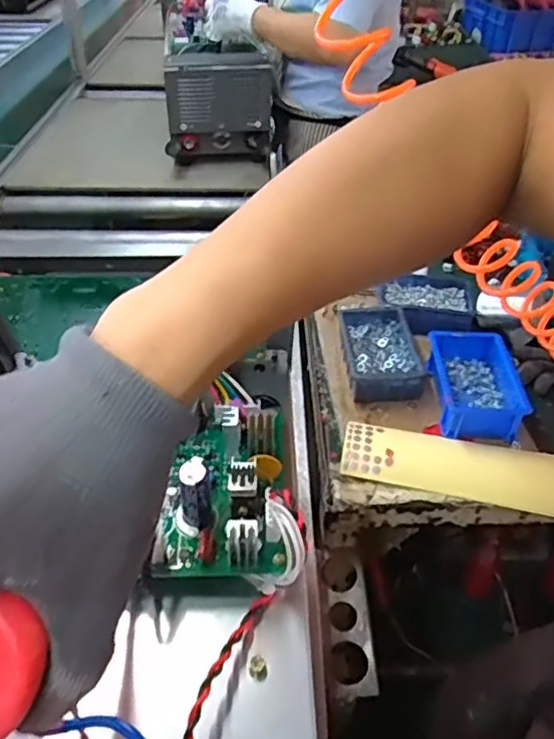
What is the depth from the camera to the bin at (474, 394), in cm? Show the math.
Edges: (479, 331), (479, 440)
True size across the line of sight ≈ 14.2 cm
Size in the image = 440 − 331 = 109 px
Focal length ≈ 590 px
Distance = focal length × true size ÷ size in the image = 590 × 14.2 ÷ 109 = 76.9 cm
